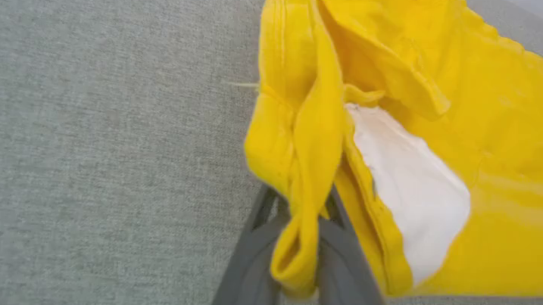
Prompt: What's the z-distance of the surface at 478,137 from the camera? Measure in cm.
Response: 23.1cm

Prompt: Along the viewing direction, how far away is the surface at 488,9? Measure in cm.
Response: 35.8cm

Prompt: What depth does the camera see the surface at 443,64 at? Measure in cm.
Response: 24.3cm

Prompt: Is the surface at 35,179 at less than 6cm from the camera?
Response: no

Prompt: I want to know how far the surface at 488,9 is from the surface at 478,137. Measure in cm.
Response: 21.1cm

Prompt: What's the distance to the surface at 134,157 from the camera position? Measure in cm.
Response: 16.1cm

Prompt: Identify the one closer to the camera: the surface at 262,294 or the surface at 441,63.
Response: the surface at 262,294

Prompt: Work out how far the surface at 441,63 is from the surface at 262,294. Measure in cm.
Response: 22.5cm

